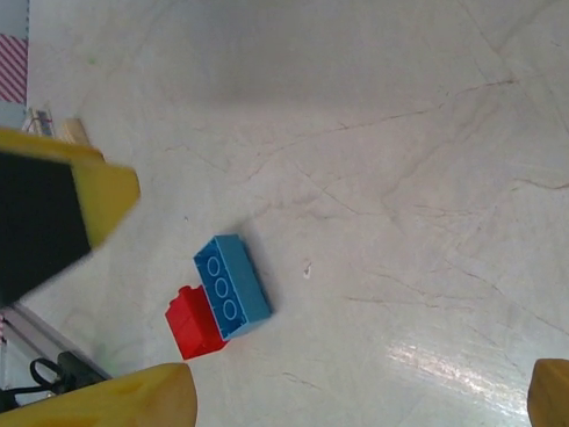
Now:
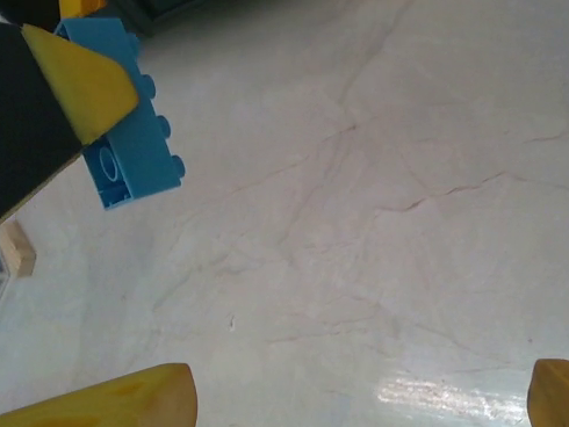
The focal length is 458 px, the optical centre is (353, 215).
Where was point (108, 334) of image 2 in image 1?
[162, 252]
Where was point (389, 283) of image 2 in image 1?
[514, 266]
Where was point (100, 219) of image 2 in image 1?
[171, 133]
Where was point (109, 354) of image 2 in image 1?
[160, 273]
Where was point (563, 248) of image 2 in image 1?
out of view
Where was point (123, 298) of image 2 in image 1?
[185, 219]
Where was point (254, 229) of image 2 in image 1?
[356, 174]
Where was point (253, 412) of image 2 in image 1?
[314, 366]
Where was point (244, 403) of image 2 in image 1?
[305, 354]
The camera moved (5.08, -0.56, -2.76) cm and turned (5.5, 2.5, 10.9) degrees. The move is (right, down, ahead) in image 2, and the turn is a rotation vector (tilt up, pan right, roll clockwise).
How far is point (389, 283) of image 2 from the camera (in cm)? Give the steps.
Same point in image 1: (514, 266)
Lens distortion: small
Corrected for the turn = (514, 266) rotated by (-5.5, -2.5, -10.9) degrees = (505, 280)
Shift in x = 505 - 389 = 116 px
Pixels from centre = 505 - 353 = 152 px
Depth = (focal length · move right - pixels from centre · move ahead) / shift = (458 · 5.08 - 152 · (-2.76)) / 116 = (2326.64 - (-419.52)) / 116 = 2746.16 / 116 = 23.7 cm
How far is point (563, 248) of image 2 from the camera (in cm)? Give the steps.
Same point in image 1: out of view, so can't triangulate
Estimated depth ≈ 18.7 cm
